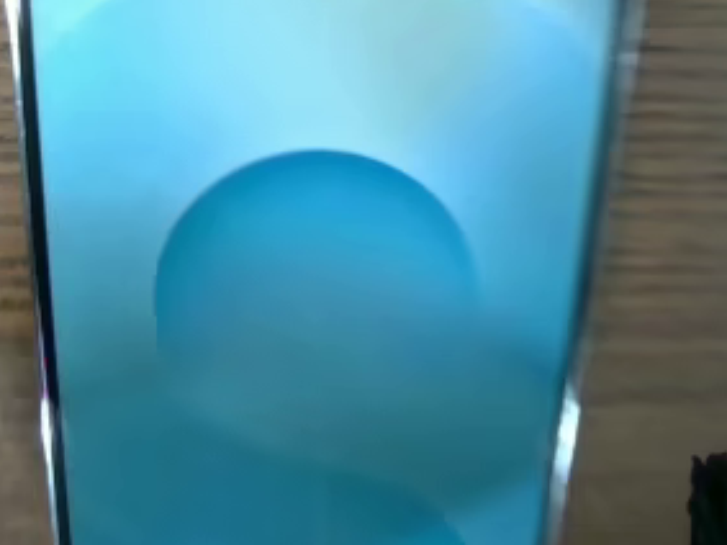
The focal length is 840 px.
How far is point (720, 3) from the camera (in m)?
0.11
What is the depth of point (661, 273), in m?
0.12
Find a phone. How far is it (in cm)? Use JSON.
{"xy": [324, 88], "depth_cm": 9.8}
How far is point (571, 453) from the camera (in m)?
0.13
